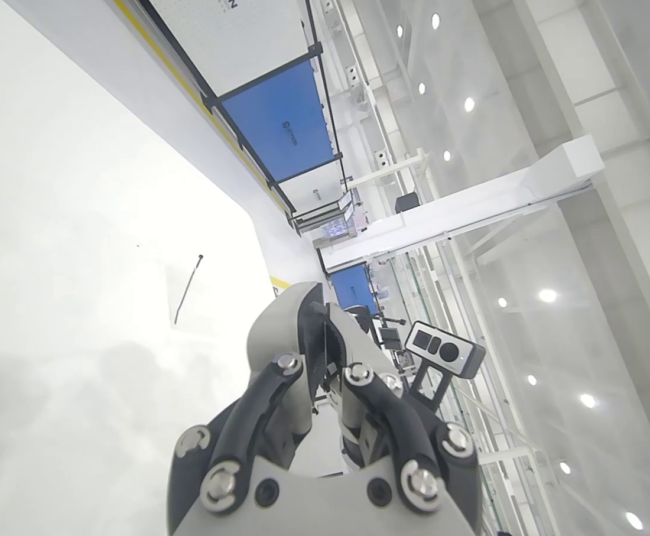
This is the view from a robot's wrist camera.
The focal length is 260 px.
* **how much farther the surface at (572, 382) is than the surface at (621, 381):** 1.5 feet.
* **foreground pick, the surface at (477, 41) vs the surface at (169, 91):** The surface at (169, 91).
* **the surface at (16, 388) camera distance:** 0.5 feet.
